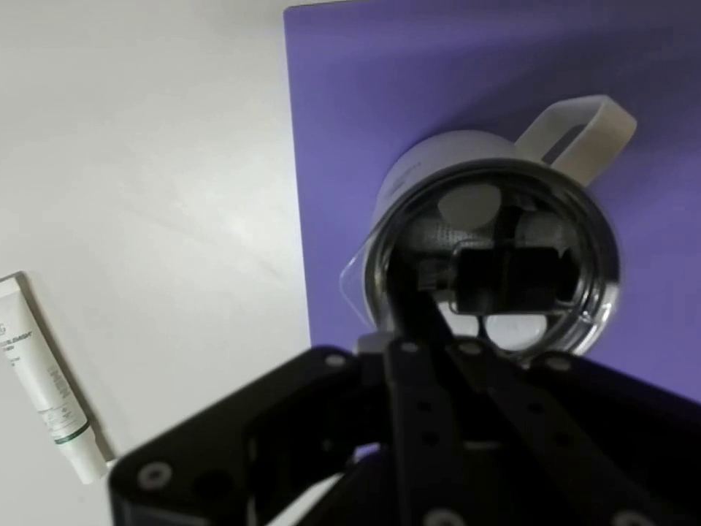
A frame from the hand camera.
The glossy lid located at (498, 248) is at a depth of 193 mm.
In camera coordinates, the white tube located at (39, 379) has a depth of 323 mm.
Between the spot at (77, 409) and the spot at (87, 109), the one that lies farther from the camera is the spot at (77, 409).
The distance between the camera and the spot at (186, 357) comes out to 326 mm.
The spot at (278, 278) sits 303 mm from the camera.
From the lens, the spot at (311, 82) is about 265 mm away.
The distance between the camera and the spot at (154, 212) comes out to 296 mm.
